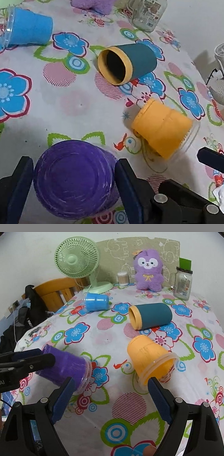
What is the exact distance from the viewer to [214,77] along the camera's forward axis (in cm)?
75.3

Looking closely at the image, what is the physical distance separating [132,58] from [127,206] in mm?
244

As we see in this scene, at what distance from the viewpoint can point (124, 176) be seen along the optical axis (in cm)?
10.1

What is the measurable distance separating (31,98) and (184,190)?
8.49 inches

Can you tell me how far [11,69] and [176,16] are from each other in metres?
0.656

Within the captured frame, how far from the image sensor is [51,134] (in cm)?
22.1

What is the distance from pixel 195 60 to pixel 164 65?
0.556 m

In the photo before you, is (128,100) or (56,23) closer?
(128,100)

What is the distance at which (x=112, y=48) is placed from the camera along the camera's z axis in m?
0.290

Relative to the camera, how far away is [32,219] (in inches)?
6.15

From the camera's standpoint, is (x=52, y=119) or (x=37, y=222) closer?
(x=37, y=222)

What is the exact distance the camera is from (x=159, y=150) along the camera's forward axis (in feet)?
0.809

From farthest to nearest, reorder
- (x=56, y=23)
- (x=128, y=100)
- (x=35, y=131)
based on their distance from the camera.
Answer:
(x=56, y=23), (x=128, y=100), (x=35, y=131)

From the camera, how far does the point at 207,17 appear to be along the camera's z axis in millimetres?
667

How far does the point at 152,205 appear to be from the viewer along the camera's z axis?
0.078 meters

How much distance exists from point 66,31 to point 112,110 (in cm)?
21.0

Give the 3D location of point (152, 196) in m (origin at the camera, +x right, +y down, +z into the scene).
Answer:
(0.021, 0.041, 0.085)

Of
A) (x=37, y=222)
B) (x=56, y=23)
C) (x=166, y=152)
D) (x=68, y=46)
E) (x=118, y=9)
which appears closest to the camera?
(x=37, y=222)

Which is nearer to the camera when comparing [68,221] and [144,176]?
[68,221]

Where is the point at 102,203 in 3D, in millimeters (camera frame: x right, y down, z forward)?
(-4, 55, 104)

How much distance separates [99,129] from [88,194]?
0.155 meters

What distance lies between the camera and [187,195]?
12.2cm

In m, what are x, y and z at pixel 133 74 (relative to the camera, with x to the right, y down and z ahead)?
(0.036, -0.060, 0.297)
